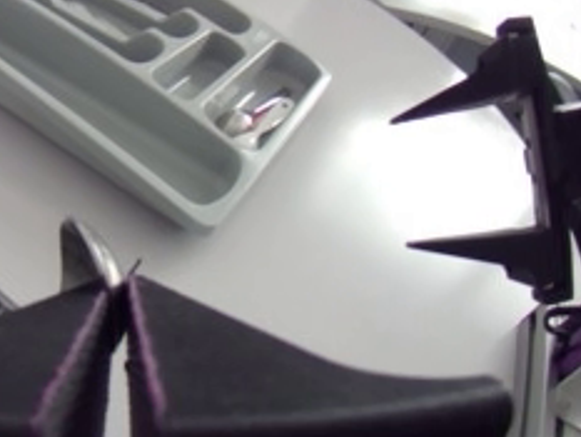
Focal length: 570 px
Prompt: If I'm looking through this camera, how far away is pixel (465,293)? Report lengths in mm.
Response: 483 millimeters

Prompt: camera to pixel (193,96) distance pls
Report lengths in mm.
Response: 491 millimeters

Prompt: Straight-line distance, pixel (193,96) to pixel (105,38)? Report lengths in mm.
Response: 100 millimeters

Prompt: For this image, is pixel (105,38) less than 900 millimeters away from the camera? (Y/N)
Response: Y

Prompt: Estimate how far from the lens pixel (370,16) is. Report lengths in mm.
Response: 824 millimeters

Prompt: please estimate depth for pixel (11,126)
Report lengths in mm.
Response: 389 millimeters

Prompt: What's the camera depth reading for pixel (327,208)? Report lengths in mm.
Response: 481 millimeters

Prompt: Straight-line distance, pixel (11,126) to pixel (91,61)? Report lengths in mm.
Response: 85 millimeters

